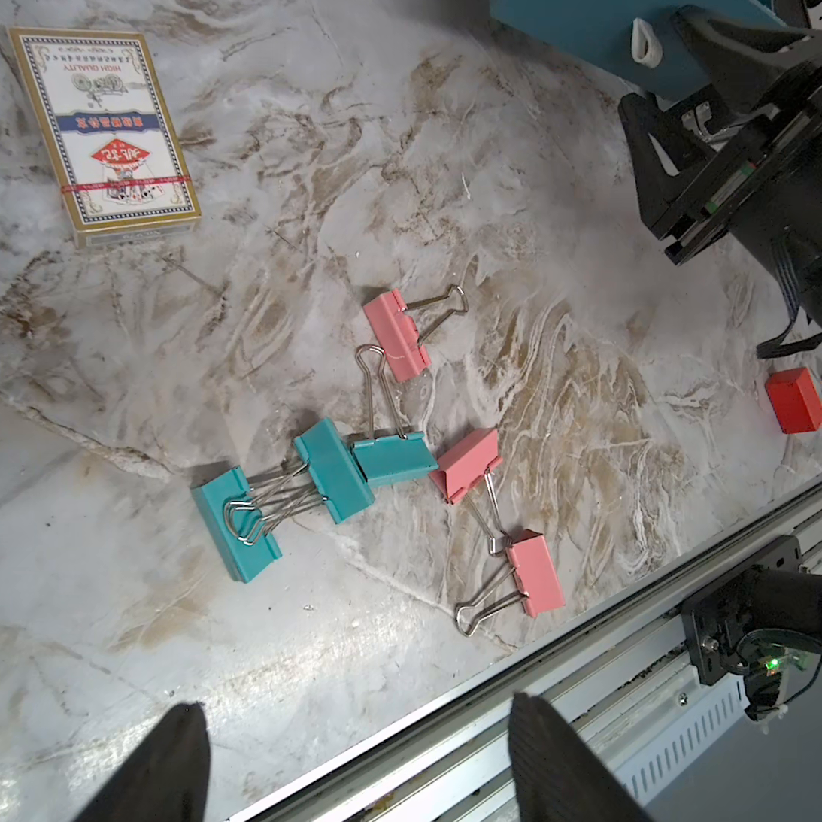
Prompt: Tell me the along-axis distance from the gripper's tips to the pink clip @ [471, 459]. In millimetres, please.
Response: 223 mm

Prompt: How far does the hand have to reach forward to get level with the teal binder clip @ [336, 474] (millimetres)?
Response: 176 mm

Prompt: How far apart sideways are the gripper tips and the teal binder clip @ [336, 474], and in what direction (millimetres)?
Response: Left 13 mm

Prompt: What's the left-right separation from the fingertips to the pink clip @ [471, 459] (millimetres)?
Response: Right 72 mm

